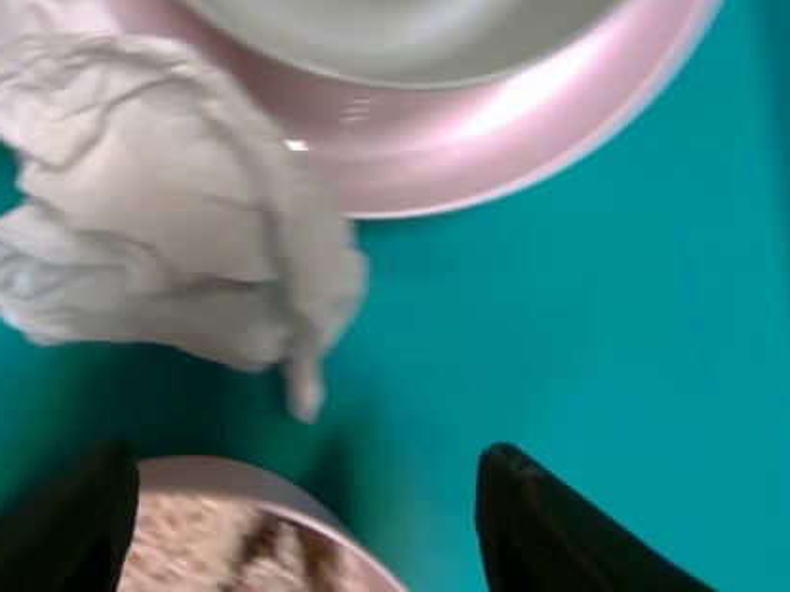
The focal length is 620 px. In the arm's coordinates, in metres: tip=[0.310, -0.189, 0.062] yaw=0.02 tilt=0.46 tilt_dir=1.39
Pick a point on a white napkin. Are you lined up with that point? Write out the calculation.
White napkin: at (176, 242)
Spot straight below the gripper: (282, 383)
Offset right in the picture ≈ -0.023 m
Offset up in the picture ≈ 0.034 m
Picture right, in the arm's axes = (cos(yaw), sin(yaw)) = (cos(0.02), sin(0.02)) = (1.000, 0.020)
Picture up, in the arm's axes = (-sin(yaw), cos(yaw)) = (-0.020, 1.000)
Move = offset right * picture right + offset up * picture up = -0.023 * (1.000, 0.020) + 0.034 * (-0.020, 1.000) = (-0.024, 0.034) m
New position = tip + move = (0.310, -0.189) + (-0.024, 0.034) = (0.286, -0.155) m
Distance to move = sqrt((-0.024)^2 + 0.034^2) = 0.042 m
Lined up (within 0.02 m)? 0.042 >= 0.02, so no
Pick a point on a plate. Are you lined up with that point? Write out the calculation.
Plate: at (419, 153)
Spot straight below the gripper: (282, 383)
Offset right in the picture ≈ 0.032 m
Offset up in the picture ≈ 0.057 m
Picture right, in the arm's axes = (cos(yaw), sin(yaw)) = (cos(0.02), sin(0.02)) = (1.000, 0.020)
Picture up, in the arm's axes = (-sin(yaw), cos(yaw)) = (-0.020, 1.000)
Move = offset right * picture right + offset up * picture up = 0.032 * (1.000, 0.020) + 0.057 * (-0.020, 1.000) = (0.031, 0.058) m
New position = tip + move = (0.310, -0.189) + (0.031, 0.058) = (0.341, -0.131) m
Distance to move = sqrt(0.031^2 + 0.058^2) = 0.066 m
Lined up (within 0.02 m)? 0.066 >= 0.02, so no
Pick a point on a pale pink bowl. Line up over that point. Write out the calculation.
Pale pink bowl: at (208, 476)
Spot straight below the gripper: (282, 383)
Offset right in the picture ≈ -0.018 m
Offset up in the picture ≈ -0.021 m
Picture right, in the arm's axes = (cos(yaw), sin(yaw)) = (cos(0.02), sin(0.02)) = (1.000, 0.020)
Picture up, in the arm's axes = (-sin(yaw), cos(yaw)) = (-0.020, 1.000)
Move = offset right * picture right + offset up * picture up = -0.018 * (1.000, 0.020) + (-0.021) * (-0.020, 1.000) = (-0.018, -0.021) m
New position = tip + move = (0.310, -0.189) + (-0.018, -0.021) = (0.292, -0.210) m
Distance to move = sqrt((-0.018)^2 + (-0.021)^2) = 0.028 m
Lined up to begin with (within 0.02 m)? 0.028 >= 0.02, so no
